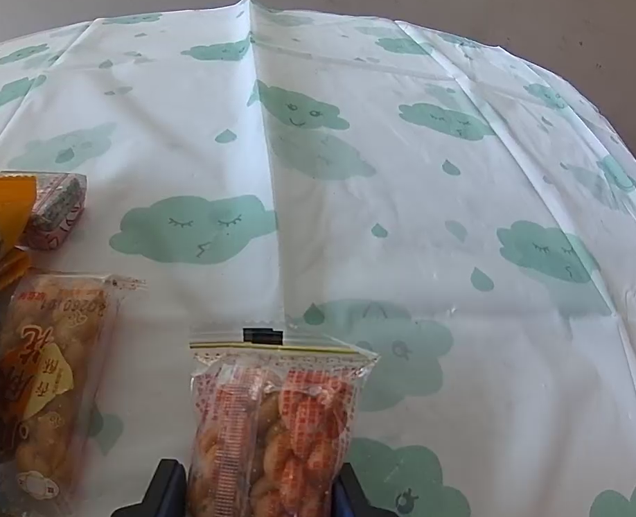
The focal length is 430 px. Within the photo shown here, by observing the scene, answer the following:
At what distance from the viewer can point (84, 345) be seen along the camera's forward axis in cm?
11.8

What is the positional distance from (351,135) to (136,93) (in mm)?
145

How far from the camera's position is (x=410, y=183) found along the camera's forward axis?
0.223 meters

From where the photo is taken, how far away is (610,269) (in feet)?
0.710

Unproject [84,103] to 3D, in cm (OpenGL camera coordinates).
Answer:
(-15.1, 11.5, -24.8)

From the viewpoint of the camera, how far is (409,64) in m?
0.348

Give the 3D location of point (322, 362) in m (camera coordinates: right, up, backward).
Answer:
(0.001, -0.029, -0.117)

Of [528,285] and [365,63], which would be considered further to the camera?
[365,63]

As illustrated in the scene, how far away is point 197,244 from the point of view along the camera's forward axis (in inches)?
6.81

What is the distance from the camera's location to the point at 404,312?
166 millimetres

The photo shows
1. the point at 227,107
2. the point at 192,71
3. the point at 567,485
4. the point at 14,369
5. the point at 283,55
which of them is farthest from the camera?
the point at 283,55

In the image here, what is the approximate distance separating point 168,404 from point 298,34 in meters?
0.350

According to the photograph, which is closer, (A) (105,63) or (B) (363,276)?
(B) (363,276)

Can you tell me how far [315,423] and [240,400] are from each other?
21 millimetres

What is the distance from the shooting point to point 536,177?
260 mm

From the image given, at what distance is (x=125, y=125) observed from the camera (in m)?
0.230

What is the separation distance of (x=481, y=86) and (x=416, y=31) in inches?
5.31

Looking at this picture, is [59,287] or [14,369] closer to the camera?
[14,369]

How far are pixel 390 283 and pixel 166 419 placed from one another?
0.102 meters

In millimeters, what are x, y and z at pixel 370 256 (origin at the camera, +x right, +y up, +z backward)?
(22, 1, -183)

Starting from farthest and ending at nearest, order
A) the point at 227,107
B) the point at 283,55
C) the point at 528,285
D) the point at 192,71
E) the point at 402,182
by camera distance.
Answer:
the point at 283,55
the point at 192,71
the point at 227,107
the point at 402,182
the point at 528,285

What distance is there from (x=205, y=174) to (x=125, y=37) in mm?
253

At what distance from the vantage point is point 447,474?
0.412 ft
